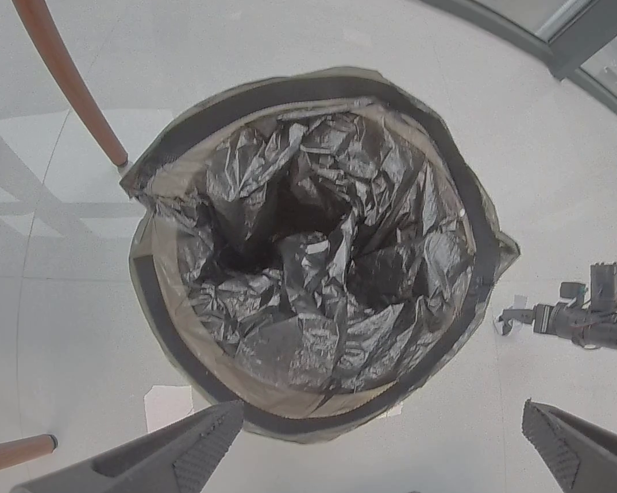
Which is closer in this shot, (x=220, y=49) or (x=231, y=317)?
(x=231, y=317)

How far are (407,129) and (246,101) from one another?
0.14m

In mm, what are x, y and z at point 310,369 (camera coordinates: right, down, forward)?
(-1, 75, 176)

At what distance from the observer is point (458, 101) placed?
2.146 ft

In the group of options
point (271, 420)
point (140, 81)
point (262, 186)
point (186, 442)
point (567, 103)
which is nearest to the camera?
point (186, 442)

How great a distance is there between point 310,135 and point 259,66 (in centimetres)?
43.7

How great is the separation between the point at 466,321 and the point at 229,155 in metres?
0.21

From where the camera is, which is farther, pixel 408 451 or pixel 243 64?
pixel 243 64

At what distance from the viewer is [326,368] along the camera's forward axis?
176 mm

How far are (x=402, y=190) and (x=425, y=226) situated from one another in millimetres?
37

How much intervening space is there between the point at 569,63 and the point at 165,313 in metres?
1.47

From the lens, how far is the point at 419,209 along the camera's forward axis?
24.4 centimetres

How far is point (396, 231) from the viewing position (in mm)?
248

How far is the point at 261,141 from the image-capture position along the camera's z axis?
0.23 metres

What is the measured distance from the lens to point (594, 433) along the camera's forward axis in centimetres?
4.3

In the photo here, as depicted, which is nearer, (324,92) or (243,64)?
(324,92)

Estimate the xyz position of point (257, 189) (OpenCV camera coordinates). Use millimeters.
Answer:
(-38, -42, 224)

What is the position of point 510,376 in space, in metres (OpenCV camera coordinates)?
(0.383, 0.256, 0.462)

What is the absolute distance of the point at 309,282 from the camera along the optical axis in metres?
0.21

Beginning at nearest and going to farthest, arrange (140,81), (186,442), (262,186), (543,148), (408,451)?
(186,442) < (262,186) < (408,451) < (140,81) < (543,148)

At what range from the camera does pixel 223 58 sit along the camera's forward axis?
0.55 m

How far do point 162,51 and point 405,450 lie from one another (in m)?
0.86

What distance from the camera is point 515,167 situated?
63.0cm
